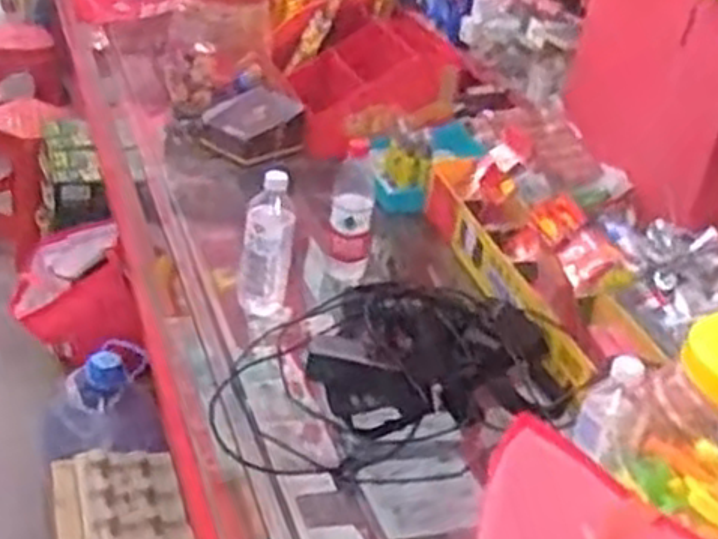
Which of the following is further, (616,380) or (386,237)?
(386,237)

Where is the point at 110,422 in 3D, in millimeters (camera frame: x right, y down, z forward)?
(-468, 288, 1867)

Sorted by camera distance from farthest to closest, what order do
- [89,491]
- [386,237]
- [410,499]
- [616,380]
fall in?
[386,237] → [89,491] → [410,499] → [616,380]

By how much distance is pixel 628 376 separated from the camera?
3.583ft

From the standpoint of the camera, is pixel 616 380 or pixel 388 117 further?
pixel 388 117

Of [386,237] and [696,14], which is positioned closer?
[386,237]

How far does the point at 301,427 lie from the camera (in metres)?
1.555

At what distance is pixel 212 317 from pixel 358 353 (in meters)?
0.496

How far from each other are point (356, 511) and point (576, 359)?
374 millimetres

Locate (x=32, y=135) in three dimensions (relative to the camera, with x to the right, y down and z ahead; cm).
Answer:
(-90.8, -37.1, 272.1)

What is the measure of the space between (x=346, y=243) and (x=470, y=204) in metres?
0.239

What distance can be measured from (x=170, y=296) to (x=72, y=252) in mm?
475

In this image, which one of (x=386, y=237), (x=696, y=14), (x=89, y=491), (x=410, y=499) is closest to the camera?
(x=410, y=499)

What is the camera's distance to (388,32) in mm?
2037

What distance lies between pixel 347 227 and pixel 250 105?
546mm

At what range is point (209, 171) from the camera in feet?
6.754

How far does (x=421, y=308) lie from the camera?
142.0 centimetres

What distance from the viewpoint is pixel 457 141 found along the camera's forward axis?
88.41 inches

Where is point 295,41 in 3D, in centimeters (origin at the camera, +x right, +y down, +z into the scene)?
(-13.7, -48.4, 212.0)

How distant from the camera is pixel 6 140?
2.711 metres

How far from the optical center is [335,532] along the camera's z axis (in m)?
1.359

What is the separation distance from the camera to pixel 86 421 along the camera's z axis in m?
1.868

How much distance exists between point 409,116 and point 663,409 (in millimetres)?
1032
